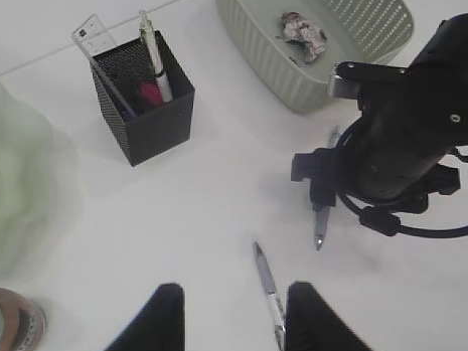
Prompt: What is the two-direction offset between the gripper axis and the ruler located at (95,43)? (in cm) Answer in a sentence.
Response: The alignment correction needed for the ruler located at (95,43) in the gripper's own frame is 12.1cm left and 3.5cm up.

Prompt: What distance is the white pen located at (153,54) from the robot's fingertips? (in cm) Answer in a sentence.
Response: Measured from the fingertips, the white pen located at (153,54) is 38.2cm away.

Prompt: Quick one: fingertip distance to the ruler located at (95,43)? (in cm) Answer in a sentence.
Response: From the fingertips, the distance to the ruler located at (95,43) comes to 37.4cm.

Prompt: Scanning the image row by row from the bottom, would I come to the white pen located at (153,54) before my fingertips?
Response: No.

